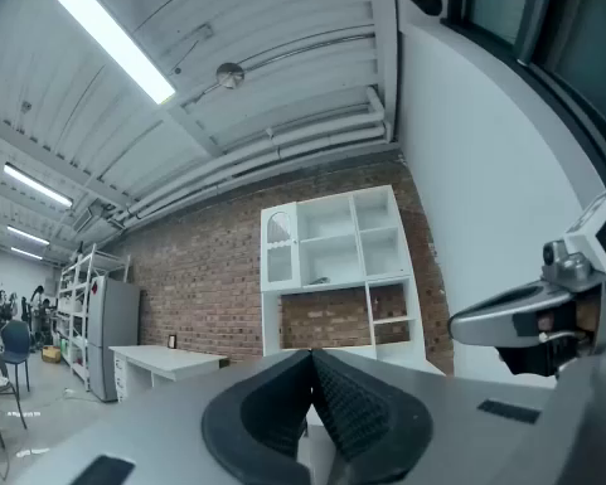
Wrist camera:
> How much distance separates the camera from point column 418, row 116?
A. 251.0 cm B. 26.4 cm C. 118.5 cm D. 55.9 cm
C
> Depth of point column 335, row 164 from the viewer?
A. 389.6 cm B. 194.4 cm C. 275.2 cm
B
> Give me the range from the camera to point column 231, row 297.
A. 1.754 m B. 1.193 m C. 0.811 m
A
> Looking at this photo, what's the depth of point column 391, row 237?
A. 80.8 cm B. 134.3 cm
B
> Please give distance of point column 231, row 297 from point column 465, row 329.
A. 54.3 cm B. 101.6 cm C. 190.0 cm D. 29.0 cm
C
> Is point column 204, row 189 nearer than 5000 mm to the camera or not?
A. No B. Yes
B
